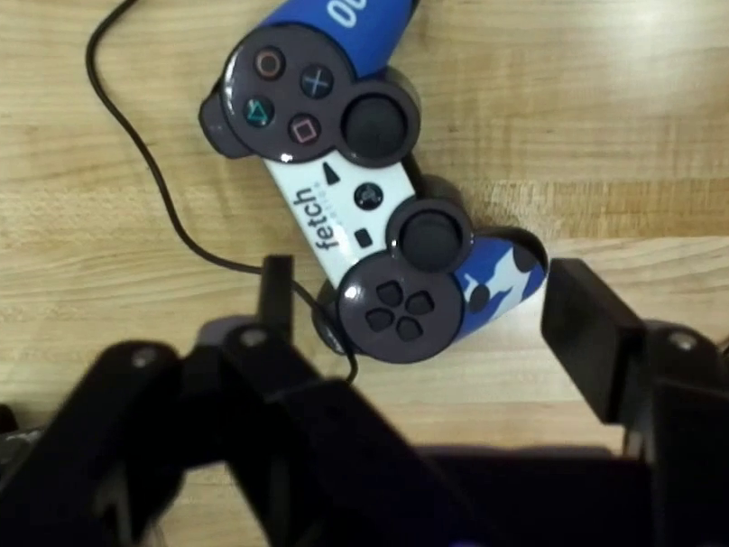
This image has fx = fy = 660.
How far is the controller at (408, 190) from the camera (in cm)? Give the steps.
True size ≈ 13.8 cm
Opposite edges: (281, 5), (495, 317)
Size in the image = √((495 - 281)² + (317 - 5)²) = 378 px
Depth = focal length × true size / size in the image = 660 × 13.8 / 378 = 24.1 cm
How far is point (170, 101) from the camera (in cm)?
27.1
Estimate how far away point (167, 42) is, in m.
0.264
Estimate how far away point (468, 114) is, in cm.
27.2
